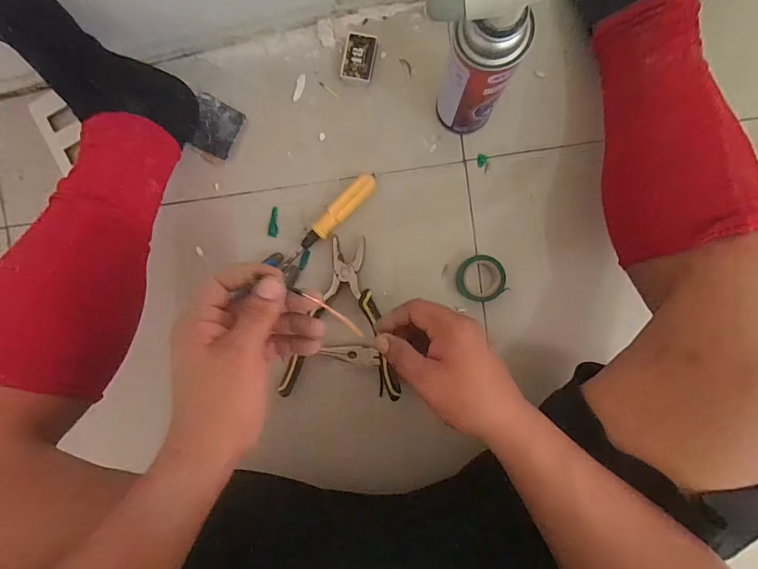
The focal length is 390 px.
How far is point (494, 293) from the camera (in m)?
0.462
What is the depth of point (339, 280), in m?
0.471
